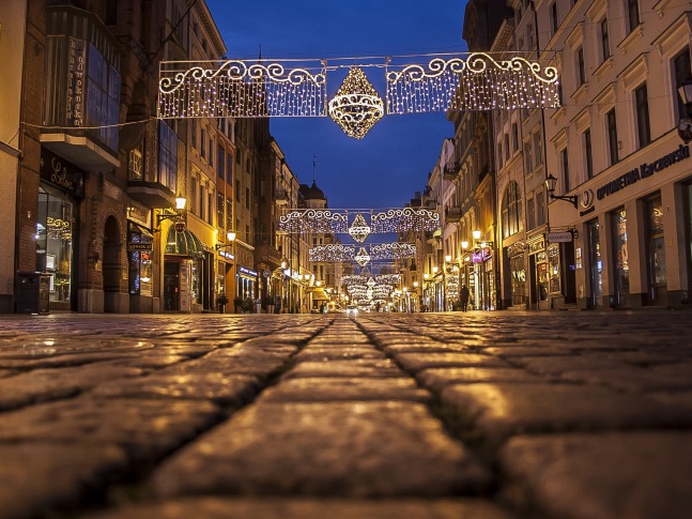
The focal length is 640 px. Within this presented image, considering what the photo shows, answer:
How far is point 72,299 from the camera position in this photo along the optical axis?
19080 millimetres

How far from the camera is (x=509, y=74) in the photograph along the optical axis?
52.8ft

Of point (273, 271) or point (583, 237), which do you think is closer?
point (583, 237)

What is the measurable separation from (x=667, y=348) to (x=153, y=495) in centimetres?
329

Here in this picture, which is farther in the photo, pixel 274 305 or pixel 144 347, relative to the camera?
pixel 274 305

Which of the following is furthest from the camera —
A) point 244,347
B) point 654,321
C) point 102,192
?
point 102,192

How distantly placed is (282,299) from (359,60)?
4429 centimetres

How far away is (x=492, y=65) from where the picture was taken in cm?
1590

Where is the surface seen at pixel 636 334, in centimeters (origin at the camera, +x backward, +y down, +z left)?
(-490, 58, -224)

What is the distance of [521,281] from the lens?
96.2 ft

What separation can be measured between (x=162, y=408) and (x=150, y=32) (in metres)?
25.6

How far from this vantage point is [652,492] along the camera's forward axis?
80 centimetres

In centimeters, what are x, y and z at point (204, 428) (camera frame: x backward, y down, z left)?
(-133, 35, 29)

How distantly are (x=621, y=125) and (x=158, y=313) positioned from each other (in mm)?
17530

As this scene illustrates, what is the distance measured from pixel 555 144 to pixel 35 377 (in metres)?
24.1

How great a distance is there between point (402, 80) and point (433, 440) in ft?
50.0

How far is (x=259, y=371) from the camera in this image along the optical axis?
8.14 ft

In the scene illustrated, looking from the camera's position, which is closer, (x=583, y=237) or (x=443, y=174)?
(x=583, y=237)

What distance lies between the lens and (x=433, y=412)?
152 centimetres

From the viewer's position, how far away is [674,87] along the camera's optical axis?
598 inches

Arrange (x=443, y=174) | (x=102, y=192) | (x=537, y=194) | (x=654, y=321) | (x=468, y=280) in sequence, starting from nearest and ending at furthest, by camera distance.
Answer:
(x=654, y=321) < (x=102, y=192) < (x=537, y=194) < (x=468, y=280) < (x=443, y=174)

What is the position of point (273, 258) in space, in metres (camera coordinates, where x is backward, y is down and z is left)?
(-47.75, -0.08, 5.44)

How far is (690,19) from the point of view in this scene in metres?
14.0
